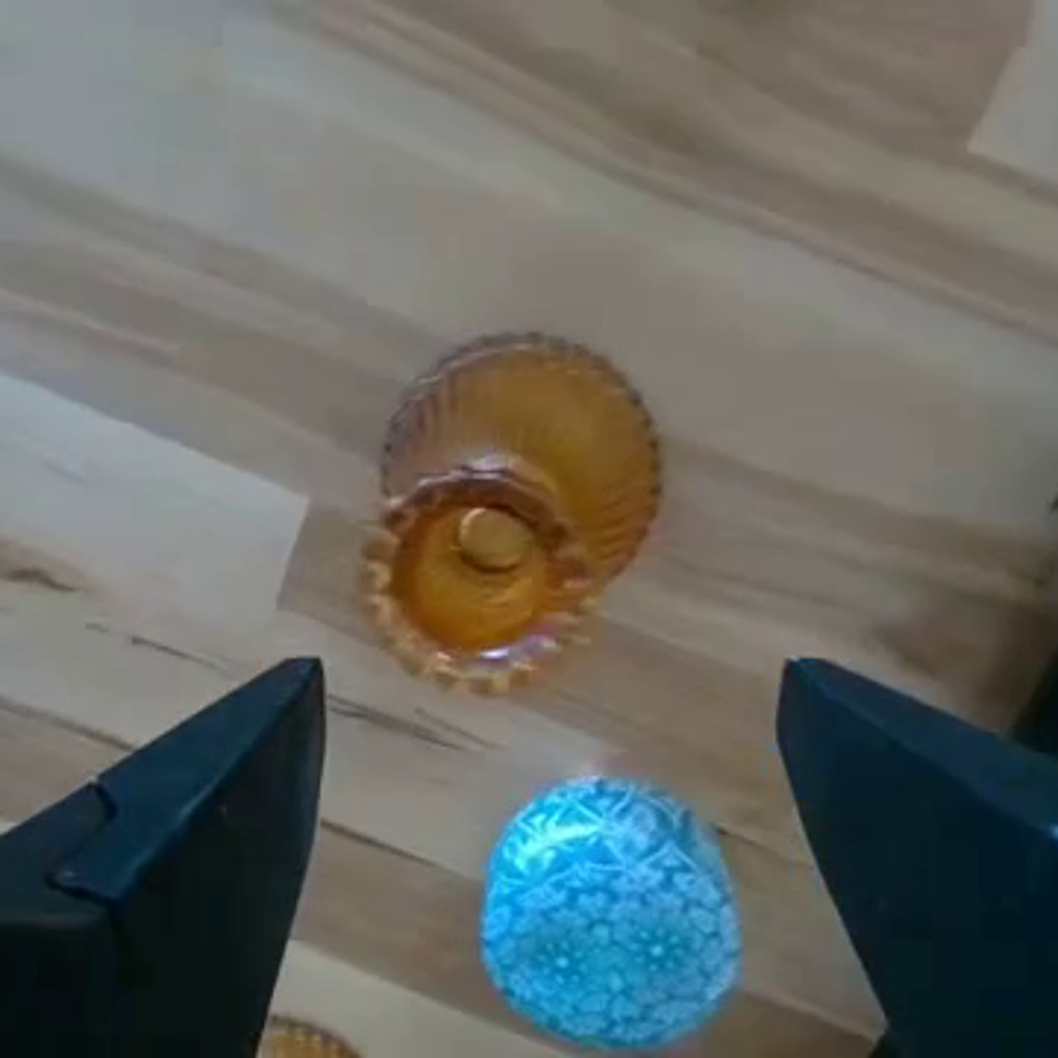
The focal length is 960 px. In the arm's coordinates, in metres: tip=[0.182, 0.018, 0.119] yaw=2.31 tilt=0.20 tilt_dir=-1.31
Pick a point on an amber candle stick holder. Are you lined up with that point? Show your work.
Amber candle stick holder: at (524, 471)
Going straight down, the gripper lands at: (593, 573)
Error right in the image ≈ -0.013 m
Error up in the image ≈ 0.016 m
Image right, in the arm's axes = (cos(yaw), sin(yaw)) = (cos(2.31), sin(2.31)) = (-0.674, 0.739)
Image up, in the arm's axes = (-sin(yaw), cos(yaw)) = (-0.739, -0.674)
Move = error right * image right + error up * image up = -0.013 * (-0.674, 0.739) + 0.016 * (-0.739, -0.674) = (-0.003, -0.020) m
New position = tip + move = (0.182, 0.018) + (-0.003, -0.020) = (0.179, -0.002) m
Length of the move = sqrt((-0.003)^2 + (-0.020)^2) = 0.02022 m
Lined up (within 0.02 m)? 0.02022 >= 0.02, so no
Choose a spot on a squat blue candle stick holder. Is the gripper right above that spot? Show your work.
Squat blue candle stick holder: at (609, 912)
Going straight down, the gripper lands at: (593, 573)
Error right in the image ≈ 0.004 m
Error up in the image ≈ -0.098 m
Image right, in the arm's axes = (cos(yaw), sin(yaw)) = (cos(2.31), sin(2.31)) = (-0.674, 0.739)
Image up, in the arm's axes = (-sin(yaw), cos(yaw)) = (-0.739, -0.674)
Move = error right * image right + error up * image up = 0.004 * (-0.674, 0.739) + (-0.098) * (-0.739, -0.674) = (0.070, 0.069) m
New position = tip + move = (0.182, 0.018) + (0.070, 0.069) = (0.252, 0.087) m
Length of the move = sqrt(0.070^2 + 0.069^2) = 0.098 m
Lined up (within 0.02 m)? 0.098 >= 0.02, so no
